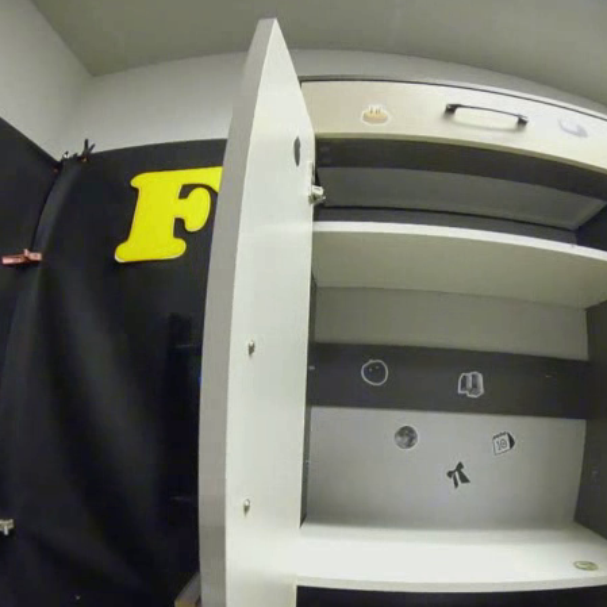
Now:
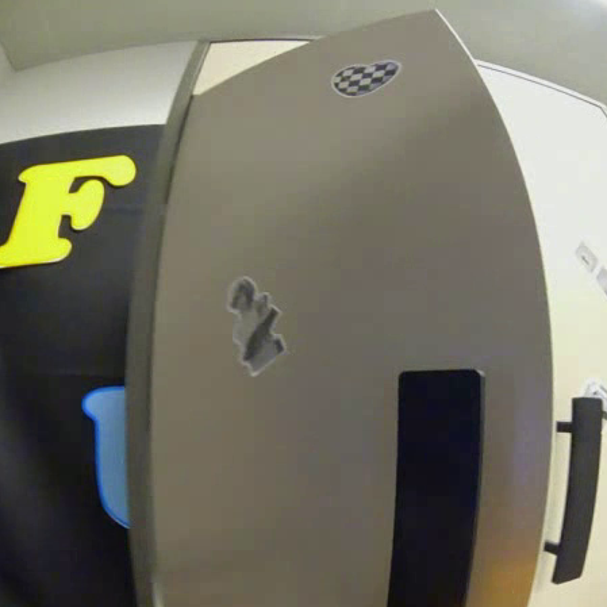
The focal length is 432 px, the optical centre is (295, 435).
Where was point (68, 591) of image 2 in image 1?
[167, 549]
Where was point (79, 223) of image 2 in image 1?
[191, 226]
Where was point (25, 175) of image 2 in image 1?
[136, 181]
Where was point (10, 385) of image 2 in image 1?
[132, 366]
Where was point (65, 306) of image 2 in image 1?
[183, 300]
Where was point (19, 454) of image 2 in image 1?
[138, 424]
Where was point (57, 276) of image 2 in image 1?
[174, 274]
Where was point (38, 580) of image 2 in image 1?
[143, 535]
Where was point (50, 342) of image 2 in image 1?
[170, 330]
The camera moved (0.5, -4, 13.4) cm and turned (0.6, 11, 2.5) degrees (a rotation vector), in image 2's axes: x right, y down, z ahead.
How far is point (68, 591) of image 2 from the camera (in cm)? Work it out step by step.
In image 1: (167, 549)
Lens distortion: too large to triangulate
Depth by eye ≈ 73.9 cm
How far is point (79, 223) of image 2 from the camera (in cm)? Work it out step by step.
In image 1: (191, 226)
Lens distortion: too large to triangulate
Depth by eye ≈ 71.6 cm
